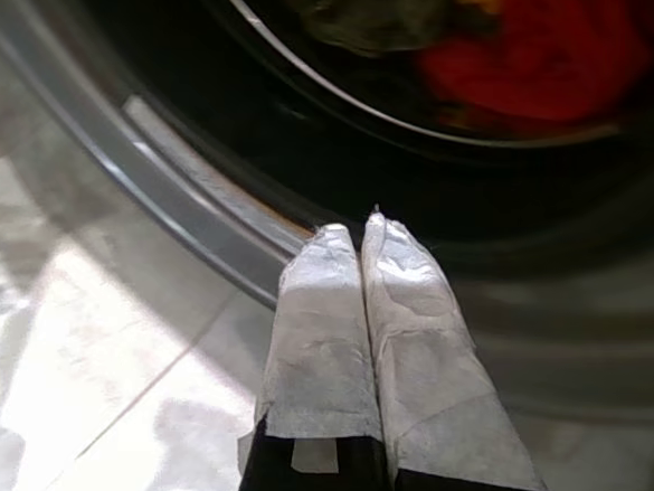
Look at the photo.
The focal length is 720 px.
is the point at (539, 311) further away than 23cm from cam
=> Yes.
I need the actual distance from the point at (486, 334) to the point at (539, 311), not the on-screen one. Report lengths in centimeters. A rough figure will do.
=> Roughly 4cm.
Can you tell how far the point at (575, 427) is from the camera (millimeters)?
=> Roughly 361mm.
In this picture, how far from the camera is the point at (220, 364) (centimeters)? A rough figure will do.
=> Roughly 74cm.
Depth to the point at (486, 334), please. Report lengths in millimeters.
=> Roughly 401mm.
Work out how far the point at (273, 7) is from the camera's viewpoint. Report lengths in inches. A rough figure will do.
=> Roughly 22in.
